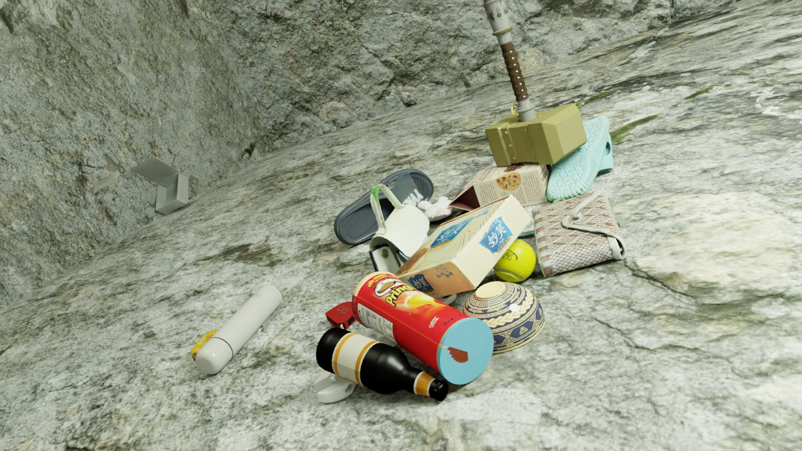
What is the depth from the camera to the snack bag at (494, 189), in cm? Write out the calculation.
Edge pixels: (455, 195), (546, 188)
Real size across the line of sight ≈ 19.1 cm
Size in pixels = √((546 - 455)² + (195 - 188)²) = 91 px
Focal length ≈ 570 px
Distance from the camera = focal length × real size / size in pixels = 570 × 19.1 / 91 = 119.6 cm
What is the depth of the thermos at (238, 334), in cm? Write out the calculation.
Edge pixels: (277, 288), (200, 369)
Real size across the line of sight ≈ 20.3 cm
Size in pixels = √((277 - 200)² + (369 - 288)²) = 112 px
Distance from the camera = focal length × real size / size in pixels = 570 × 20.3 / 112 = 103.3 cm
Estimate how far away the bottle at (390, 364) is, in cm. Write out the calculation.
Edge pixels: (316, 347), (448, 391)
Real size across the line of sight ≈ 17.4 cm
Size in pixels = √((448 - 316)² + (391 - 347)²) = 139 px
Distance from the camera = focal length × real size / size in pixels = 570 × 17.4 / 139 = 71.4 cm
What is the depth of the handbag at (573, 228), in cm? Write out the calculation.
Edge pixels: (535, 245), (619, 226)
Real size across the line of sight ≈ 13.4 cm
Size in pixels = √((619 - 535)² + (245 - 226)²) = 86 px
Distance from the camera = focal length × real size / size in pixels = 570 × 13.4 / 86 = 88.8 cm
